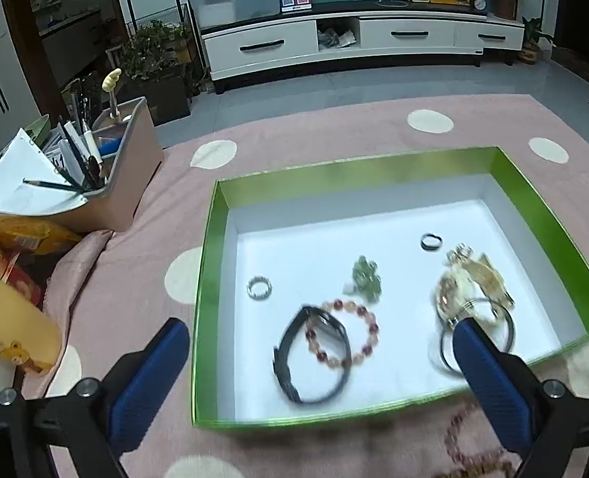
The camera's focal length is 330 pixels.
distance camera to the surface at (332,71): 170.9 centimetres
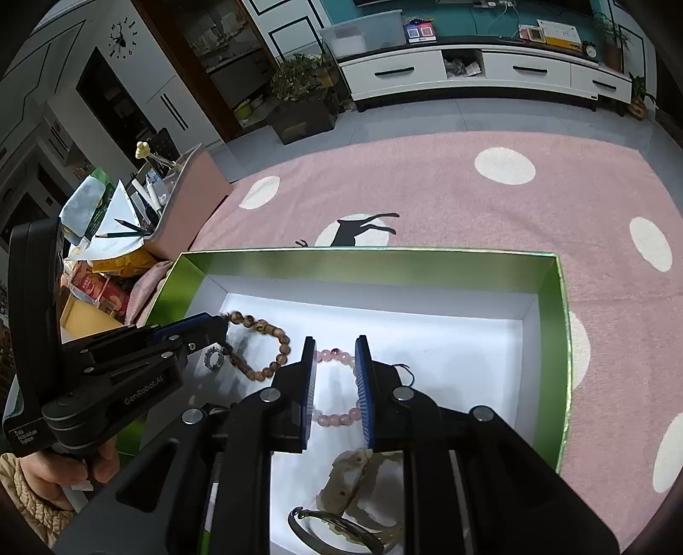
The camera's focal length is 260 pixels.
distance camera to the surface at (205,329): 16.4 centimetres
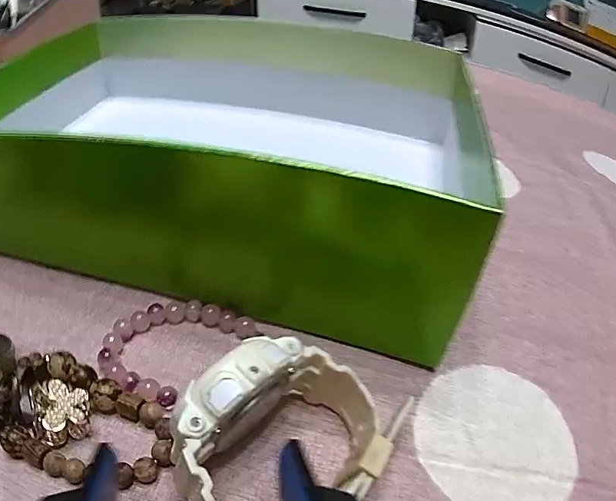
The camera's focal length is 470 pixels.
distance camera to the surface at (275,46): 31.2 centimetres
